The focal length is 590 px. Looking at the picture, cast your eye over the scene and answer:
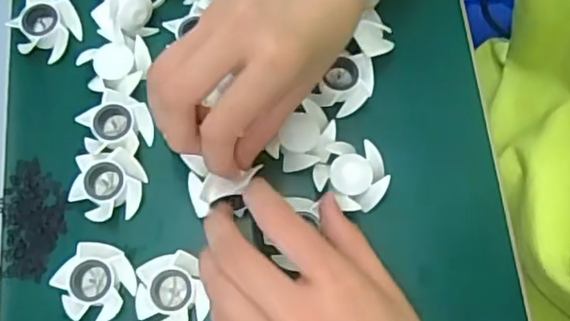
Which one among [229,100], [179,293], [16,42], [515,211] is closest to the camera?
[229,100]

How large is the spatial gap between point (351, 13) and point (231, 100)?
0.269 feet

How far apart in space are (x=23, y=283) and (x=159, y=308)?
85 millimetres

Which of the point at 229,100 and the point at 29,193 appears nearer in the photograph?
the point at 229,100

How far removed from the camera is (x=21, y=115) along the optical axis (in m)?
0.364

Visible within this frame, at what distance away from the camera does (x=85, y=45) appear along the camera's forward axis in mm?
381

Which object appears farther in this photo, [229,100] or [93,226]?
[93,226]

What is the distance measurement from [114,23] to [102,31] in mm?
12

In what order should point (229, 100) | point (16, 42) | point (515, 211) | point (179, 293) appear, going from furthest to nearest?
point (515, 211), point (16, 42), point (179, 293), point (229, 100)

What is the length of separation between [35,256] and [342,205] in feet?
0.592

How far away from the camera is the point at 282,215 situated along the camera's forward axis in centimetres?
27.4

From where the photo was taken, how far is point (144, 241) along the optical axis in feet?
1.142

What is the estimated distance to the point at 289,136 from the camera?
35.2 cm

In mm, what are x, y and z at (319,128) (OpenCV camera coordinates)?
(21, -19, 355)

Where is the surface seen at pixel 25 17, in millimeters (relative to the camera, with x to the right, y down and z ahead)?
(-164, -91, 372)

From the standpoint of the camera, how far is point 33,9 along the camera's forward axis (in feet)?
1.219

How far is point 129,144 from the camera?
1.135 feet

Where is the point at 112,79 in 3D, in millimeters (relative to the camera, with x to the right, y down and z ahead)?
(-105, -49, 360)

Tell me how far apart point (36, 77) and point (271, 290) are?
0.217m

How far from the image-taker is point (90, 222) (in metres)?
0.346

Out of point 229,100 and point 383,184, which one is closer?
point 229,100

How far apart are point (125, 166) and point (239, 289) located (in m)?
0.122

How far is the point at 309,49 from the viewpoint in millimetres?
289
